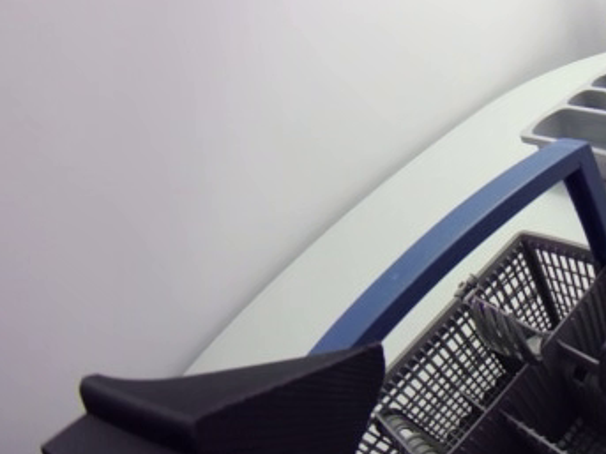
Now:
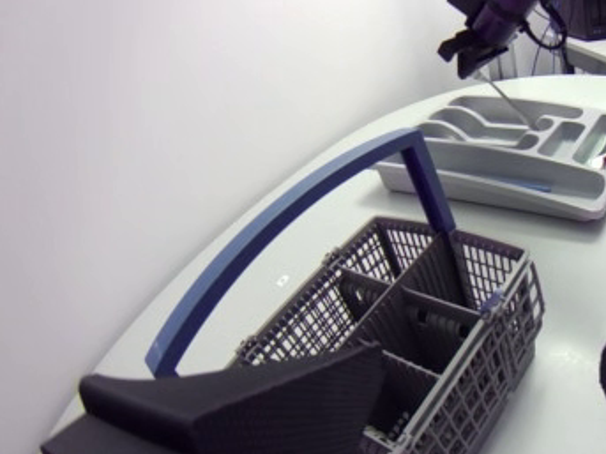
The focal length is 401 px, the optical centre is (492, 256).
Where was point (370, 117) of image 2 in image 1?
[521, 79]
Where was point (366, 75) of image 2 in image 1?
[515, 33]
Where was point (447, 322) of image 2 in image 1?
out of view
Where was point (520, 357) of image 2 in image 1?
out of view
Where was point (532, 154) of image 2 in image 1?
out of view
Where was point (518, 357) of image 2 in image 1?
out of view
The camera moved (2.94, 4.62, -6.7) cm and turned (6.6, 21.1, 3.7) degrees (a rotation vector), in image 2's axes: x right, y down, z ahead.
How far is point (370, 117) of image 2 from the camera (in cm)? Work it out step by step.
In image 1: (521, 79)
Lens distortion: too large to triangulate
Estimated depth ≈ 91.6 cm
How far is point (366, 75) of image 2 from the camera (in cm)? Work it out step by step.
In image 1: (515, 33)
Lens distortion: too large to triangulate
Estimated depth ≈ 86.5 cm
